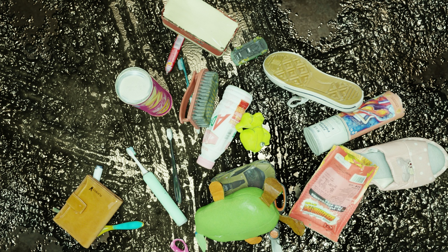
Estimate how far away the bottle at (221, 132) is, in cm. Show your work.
Opposite edges: (241, 88), (202, 166)
True span across the view ≈ 20.3 cm
Span in the image = sqrt((241 - 202)^2 + (166 - 88)^2) = 87 px
Focal length ≈ 320 px
Depth = focal length * true span / span in the image = 320 * 20.3 / 87 = 74.7 cm
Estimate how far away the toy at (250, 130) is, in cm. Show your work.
Opposite edges: (245, 112), (259, 150)
True span across the view ≈ 9.4 cm
Span in the image = sqrt((259 - 245)^2 + (150 - 112)^2) = 40 px
Depth = focal length * true span / span in the image = 320 * 9.4 / 40 = 75.2 cm
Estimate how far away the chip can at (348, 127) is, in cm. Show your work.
Opposite edges: (306, 142), (401, 100)
True span across the view ≈ 23.8 cm
Span in the image = sqrt((401 - 306)^2 + (142 - 100)^2) = 104 px
Depth = focal length * true span / span in the image = 320 * 23.8 / 104 = 73.2 cm
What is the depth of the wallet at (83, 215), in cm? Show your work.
Opposite edges: (106, 187), (70, 235)
True span across the view ≈ 13.8 cm
Span in the image = sqrt((106 - 70)^2 + (235 - 187)^2) = 60 px
Depth = focal length * true span / span in the image = 320 * 13.8 / 60 = 73.6 cm
